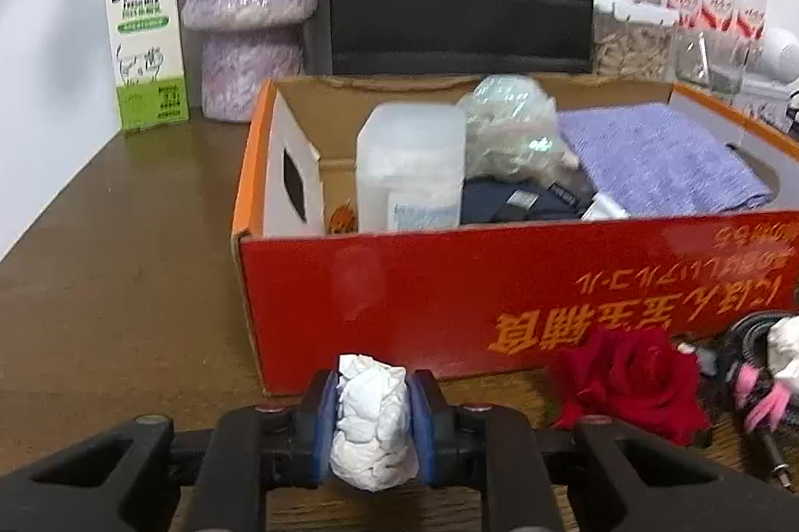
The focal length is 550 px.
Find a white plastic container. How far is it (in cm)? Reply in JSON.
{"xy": [409, 150], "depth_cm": 21.2}
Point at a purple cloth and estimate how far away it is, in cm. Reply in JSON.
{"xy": [649, 156], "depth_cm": 28.3}
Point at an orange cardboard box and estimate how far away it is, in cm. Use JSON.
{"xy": [474, 299], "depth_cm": 18.8}
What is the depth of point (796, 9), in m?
0.576
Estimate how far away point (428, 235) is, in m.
0.171
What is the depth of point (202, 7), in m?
0.448
